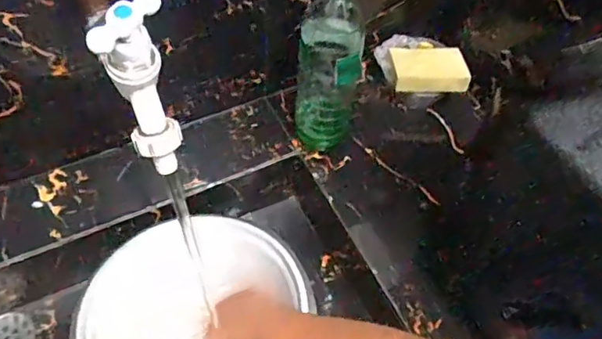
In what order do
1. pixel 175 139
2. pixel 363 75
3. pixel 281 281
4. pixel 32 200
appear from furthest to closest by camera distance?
pixel 363 75 > pixel 32 200 > pixel 281 281 > pixel 175 139

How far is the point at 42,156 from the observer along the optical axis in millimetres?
682

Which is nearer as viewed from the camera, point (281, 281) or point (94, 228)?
point (281, 281)

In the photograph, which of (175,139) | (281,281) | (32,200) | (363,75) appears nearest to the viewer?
(175,139)

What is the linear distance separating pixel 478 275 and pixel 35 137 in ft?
1.832

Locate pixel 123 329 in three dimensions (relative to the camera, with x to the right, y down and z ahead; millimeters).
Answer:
(-191, 172, 568)

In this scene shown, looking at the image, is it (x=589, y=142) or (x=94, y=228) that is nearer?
(x=589, y=142)

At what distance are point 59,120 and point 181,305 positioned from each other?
29.5cm

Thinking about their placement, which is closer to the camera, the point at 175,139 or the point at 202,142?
the point at 175,139

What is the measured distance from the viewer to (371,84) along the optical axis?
819mm

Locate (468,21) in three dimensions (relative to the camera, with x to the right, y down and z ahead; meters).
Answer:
(0.240, -0.213, 0.784)

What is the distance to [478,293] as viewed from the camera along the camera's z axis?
0.577 metres

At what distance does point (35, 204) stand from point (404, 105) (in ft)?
1.728

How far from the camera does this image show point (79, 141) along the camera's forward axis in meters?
0.697

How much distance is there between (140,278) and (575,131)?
0.455m

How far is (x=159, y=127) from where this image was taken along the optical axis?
1.151 feet

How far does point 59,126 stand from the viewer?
0.684 m

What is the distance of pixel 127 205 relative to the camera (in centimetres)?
68.0

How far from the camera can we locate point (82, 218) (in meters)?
0.666

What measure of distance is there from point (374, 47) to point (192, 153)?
31.3 centimetres

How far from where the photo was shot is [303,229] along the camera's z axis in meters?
0.803

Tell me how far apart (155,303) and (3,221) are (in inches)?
9.09

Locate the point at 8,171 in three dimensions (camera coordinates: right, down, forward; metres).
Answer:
(-0.372, 0.002, 0.667)
